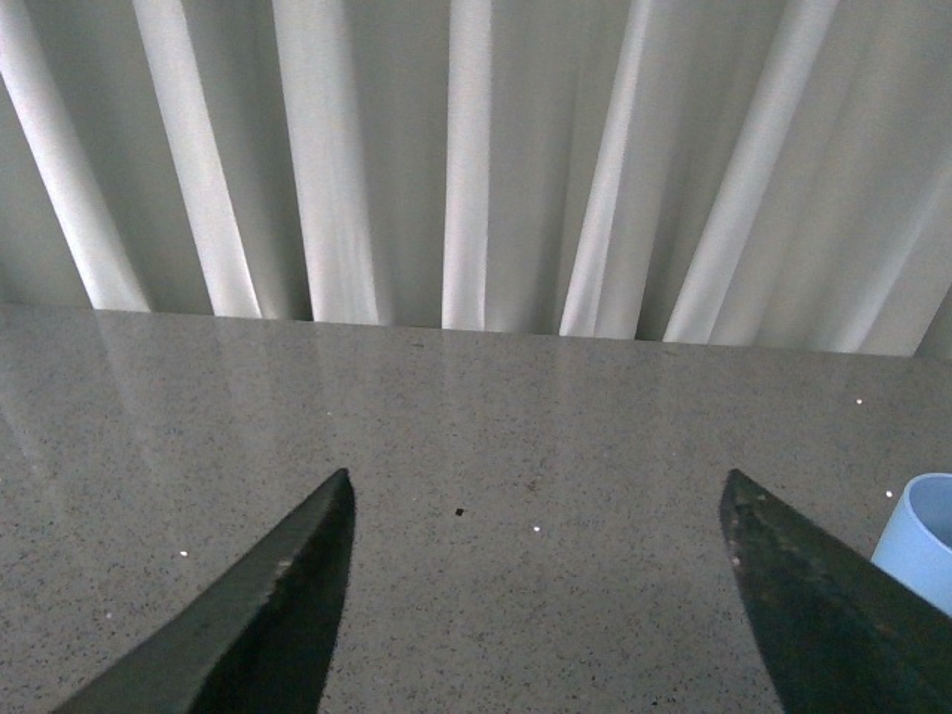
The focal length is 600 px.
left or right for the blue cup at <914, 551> Right
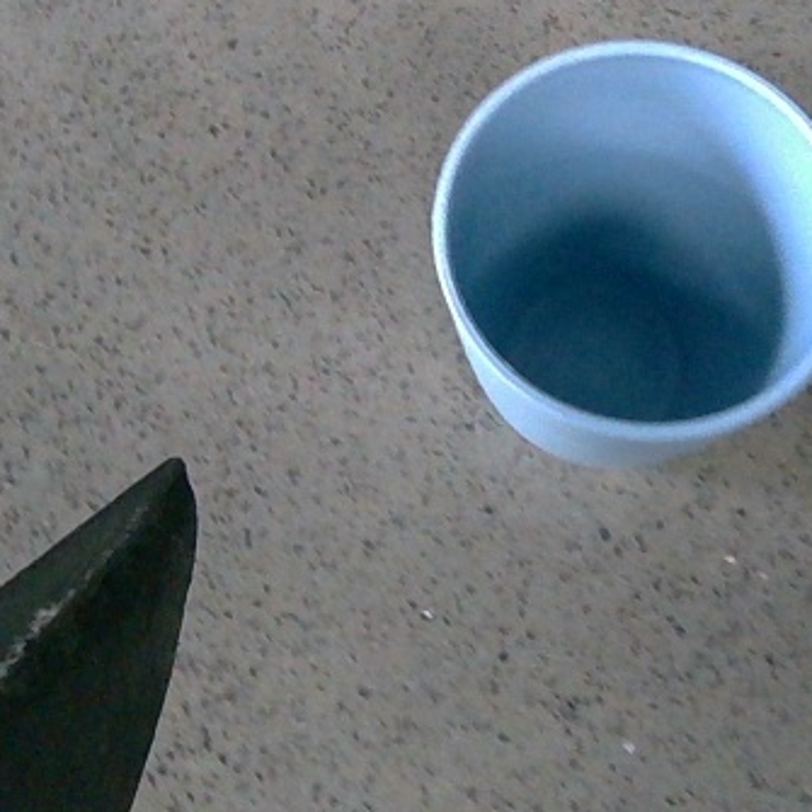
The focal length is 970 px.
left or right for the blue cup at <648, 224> Right
